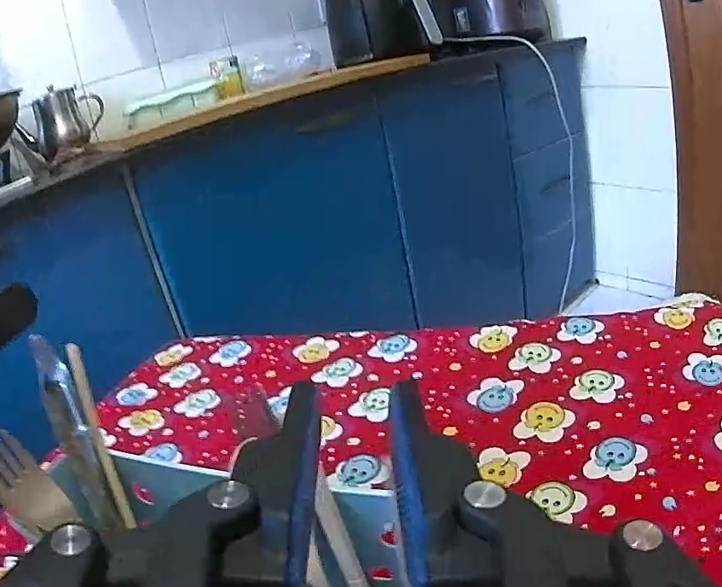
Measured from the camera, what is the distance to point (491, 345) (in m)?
0.415

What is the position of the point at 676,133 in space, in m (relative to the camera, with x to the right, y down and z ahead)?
(0.838, -0.409, 1.154)

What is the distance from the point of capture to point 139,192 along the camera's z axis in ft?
2.261

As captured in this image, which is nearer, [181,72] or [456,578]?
[456,578]

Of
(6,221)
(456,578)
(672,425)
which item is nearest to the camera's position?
(456,578)

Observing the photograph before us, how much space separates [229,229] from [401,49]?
640mm

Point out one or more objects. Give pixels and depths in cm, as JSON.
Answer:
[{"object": "red flowered tablecloth", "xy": [604, 438], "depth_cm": 29.5}, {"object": "kettle", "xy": [66, 119], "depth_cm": 91.9}, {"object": "metal utensil", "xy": [62, 422], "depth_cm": 20.9}, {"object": "air fryer", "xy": [378, 8], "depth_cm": 107.5}, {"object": "wooden fork", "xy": [25, 485], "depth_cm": 18.4}]

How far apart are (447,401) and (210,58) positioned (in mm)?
1128

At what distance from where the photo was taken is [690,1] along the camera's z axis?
0.946 metres

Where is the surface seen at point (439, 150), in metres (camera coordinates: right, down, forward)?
(0.161, -0.290, 1.034)

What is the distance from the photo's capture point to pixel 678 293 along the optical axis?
134.2cm

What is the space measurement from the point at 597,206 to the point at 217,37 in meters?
1.194

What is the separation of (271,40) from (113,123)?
475 millimetres

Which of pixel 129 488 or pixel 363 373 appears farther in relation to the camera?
pixel 363 373

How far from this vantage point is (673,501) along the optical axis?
23.5 cm

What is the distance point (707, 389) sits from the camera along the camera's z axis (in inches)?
11.92

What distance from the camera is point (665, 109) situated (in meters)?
1.166

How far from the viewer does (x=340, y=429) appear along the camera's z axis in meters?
0.368
